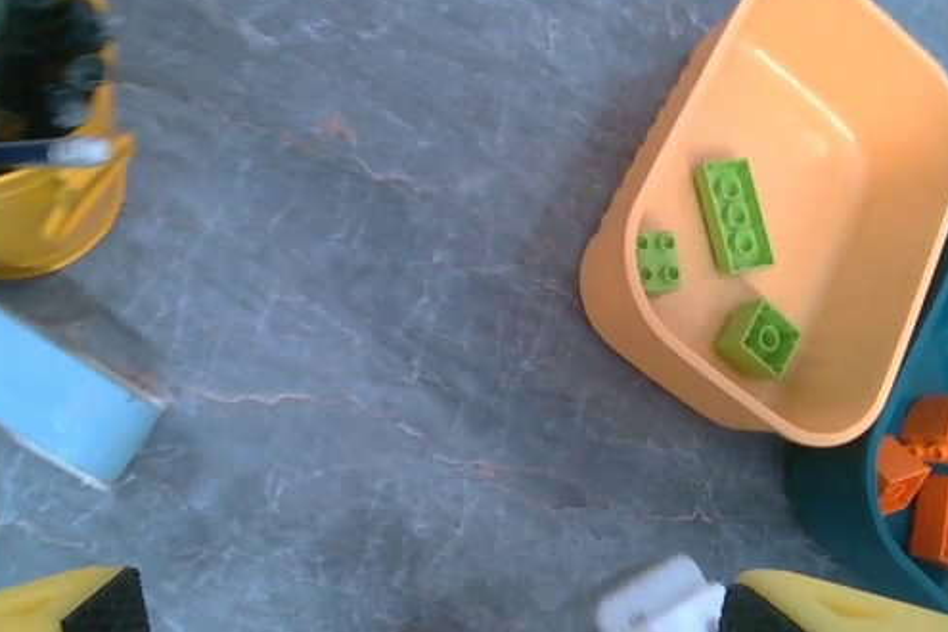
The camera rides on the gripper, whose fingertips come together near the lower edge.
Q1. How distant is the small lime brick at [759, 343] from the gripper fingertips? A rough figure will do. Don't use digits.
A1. Thirty-five centimetres

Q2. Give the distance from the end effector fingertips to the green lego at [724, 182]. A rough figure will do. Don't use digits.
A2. Thirty-nine centimetres

